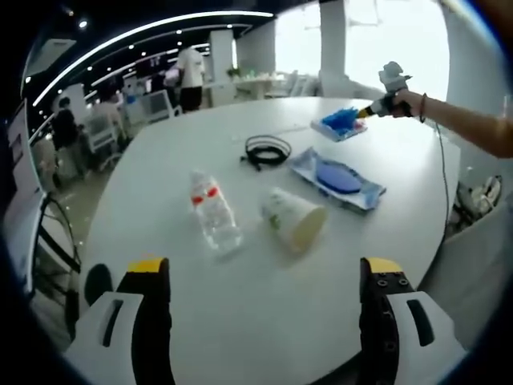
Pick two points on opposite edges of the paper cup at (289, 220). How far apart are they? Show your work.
Real size ~ 6.0 cm
Opposite edges: (281, 240), (300, 197)
Size in the image = sqrt((300 - 281)**2 + (240 - 197)**2) = 47 px
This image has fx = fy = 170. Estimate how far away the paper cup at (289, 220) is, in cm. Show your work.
Distance from the camera = focal length * real size / size in the image = 170 * 6.0 / 47 = 21.7 cm
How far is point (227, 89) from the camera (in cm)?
266.9
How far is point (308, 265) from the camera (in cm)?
20.7
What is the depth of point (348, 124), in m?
0.376
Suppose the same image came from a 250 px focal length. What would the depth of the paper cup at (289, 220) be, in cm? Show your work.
Distance from the camera = focal length * real size / size in the image = 250 * 6.0 / 47 = 31.9 cm
